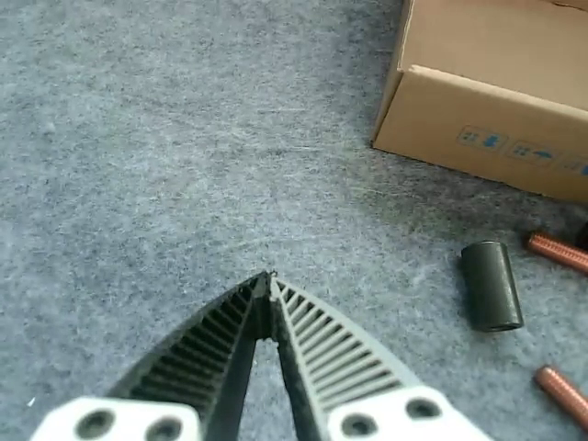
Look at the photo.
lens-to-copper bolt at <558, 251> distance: 180 mm
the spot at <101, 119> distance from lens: 204 mm
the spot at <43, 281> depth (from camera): 168 mm
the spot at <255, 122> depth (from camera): 208 mm
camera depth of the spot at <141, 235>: 179 mm
